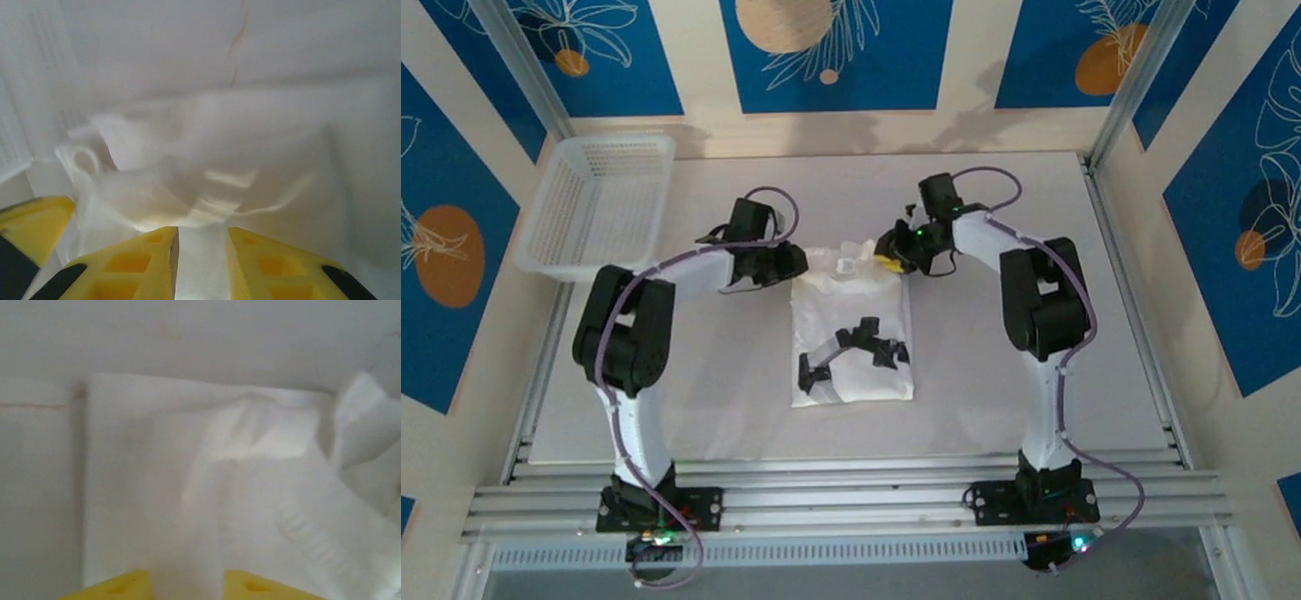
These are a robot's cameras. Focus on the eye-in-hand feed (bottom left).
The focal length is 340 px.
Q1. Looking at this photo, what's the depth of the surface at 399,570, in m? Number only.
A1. 0.125

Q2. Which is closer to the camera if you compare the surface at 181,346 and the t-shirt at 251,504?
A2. t-shirt at 251,504

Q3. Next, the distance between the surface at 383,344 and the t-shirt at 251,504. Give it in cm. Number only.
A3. 16.3

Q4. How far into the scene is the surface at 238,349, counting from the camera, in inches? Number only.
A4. 6.1

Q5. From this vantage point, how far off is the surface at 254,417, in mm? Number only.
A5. 109

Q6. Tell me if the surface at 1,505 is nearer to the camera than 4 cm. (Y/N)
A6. N

